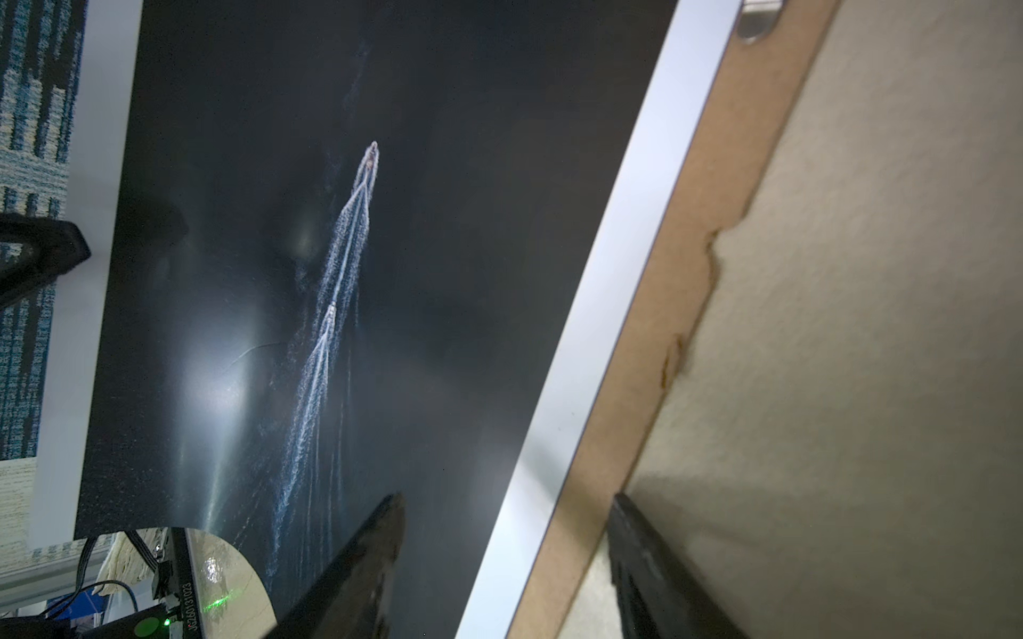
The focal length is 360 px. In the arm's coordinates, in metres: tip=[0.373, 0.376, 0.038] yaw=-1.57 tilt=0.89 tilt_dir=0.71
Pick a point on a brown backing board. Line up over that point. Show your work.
Brown backing board: pixel (762, 72)
Going straight down, the gripper lands at: (543, 501)
Gap right in the image ≈ 0.064 m
Gap up in the image ≈ 0.100 m
Image right, in the arm's axes = (cos(yaw), sin(yaw)) = (cos(-1.57), sin(-1.57)) = (0.001, -1.000)
Image up, in the arm's axes = (-sin(yaw), cos(yaw)) = (1.000, 0.001)
Move = gap right × image right + gap up × image up = 0.064 × (0.001, -1.000) + 0.100 × (1.000, 0.001) = (0.100, -0.064) m
Goal = tip + move = (0.373, 0.376) + (0.100, -0.064) = (0.473, 0.312) m
Length of the move = √(0.100² + (-0.064)²) = 0.119 m
Lined up to begin with (within 0.02 m)? 0.119 ≥ 0.02, so no
